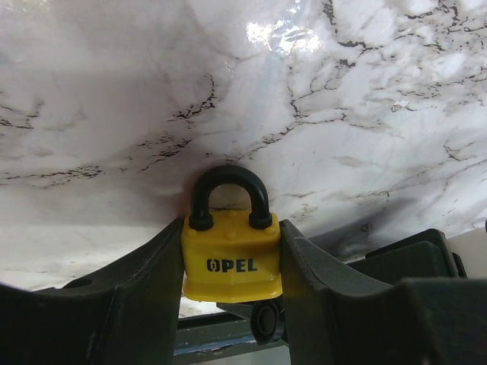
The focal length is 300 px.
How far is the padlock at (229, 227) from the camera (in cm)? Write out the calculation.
Physical size ≈ 6.2 cm
Edge pixels: (228, 165), (232, 302)
Size in pixels = √((232 - 228)² + (302 - 165)²) = 137 px
Distance from the camera = focal length × physical size / size in pixels = 300 × 6.2 / 137 = 13.6 cm
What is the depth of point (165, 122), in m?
0.104
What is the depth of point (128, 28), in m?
0.079
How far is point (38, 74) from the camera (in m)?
0.082
